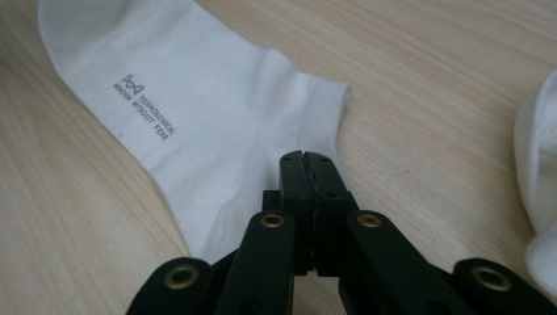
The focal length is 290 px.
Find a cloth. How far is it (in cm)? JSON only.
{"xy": [536, 117], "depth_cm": 9.7}
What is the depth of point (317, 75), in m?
0.132
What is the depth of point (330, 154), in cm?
10.7
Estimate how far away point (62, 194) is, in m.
0.120
